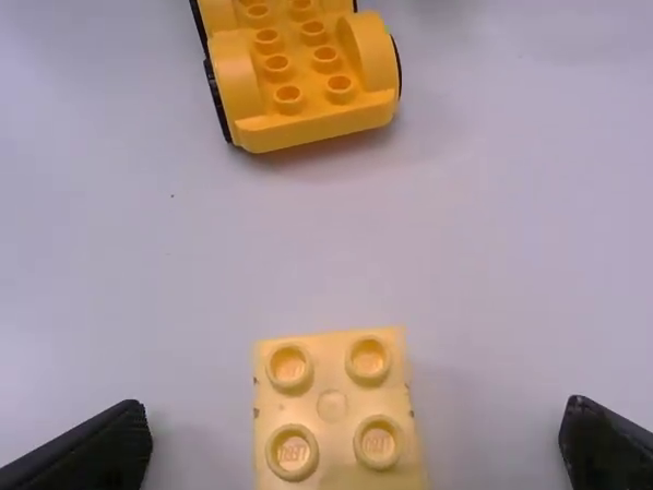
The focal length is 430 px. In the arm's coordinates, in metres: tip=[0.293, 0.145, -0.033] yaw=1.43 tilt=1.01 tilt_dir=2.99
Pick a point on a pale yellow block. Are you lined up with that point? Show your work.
Pale yellow block: at (331, 435)
Spot straight below the gripper: (353, 422)
Offset right in the picture: about -0.004 m
Offset up in the picture: about -0.005 m
Picture right, in the arm's axes = (cos(yaw), sin(yaw)) = (cos(1.43), sin(1.43)) = (0.140, 0.990)
Picture up, in the arm's axes = (-sin(yaw), cos(yaw)) = (-0.990, 0.140)
Move = offset right * picture right + offset up * picture up = -0.004 * (0.140, 0.990) + (-0.005) * (-0.990, 0.140) = (0.004, -0.005) m
New position = tip + move = (0.293, 0.145) + (0.004, -0.005) = (0.297, 0.140) m
Length of the move = sqrt(0.004^2 + (-0.005)^2) = 0.006 m
Lined up (within 0.02 m)? 0.006 < 0.02, so yes
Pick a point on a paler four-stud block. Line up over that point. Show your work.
Paler four-stud block: at (333, 468)
Spot straight below the gripper: (353, 422)
Offset right in the picture: about -0.004 m
Offset up in the picture: about -0.011 m
Picture right, in the arm's axes = (cos(yaw), sin(yaw)) = (cos(1.43), sin(1.43)) = (0.140, 0.990)
Picture up, in the arm's axes = (-sin(yaw), cos(yaw)) = (-0.990, 0.140)
Move = offset right * picture right + offset up * picture up = -0.004 * (0.140, 0.990) + (-0.011) * (-0.990, 0.140) = (0.010, -0.005) m
New position = tip + move = (0.293, 0.145) + (0.010, -0.005) = (0.303, 0.140) m
Length of the move = sqrt(0.010^2 + (-0.005)^2) = 0.011 m
Lined up already (within 0.02 m)? 0.011 < 0.02, so yes
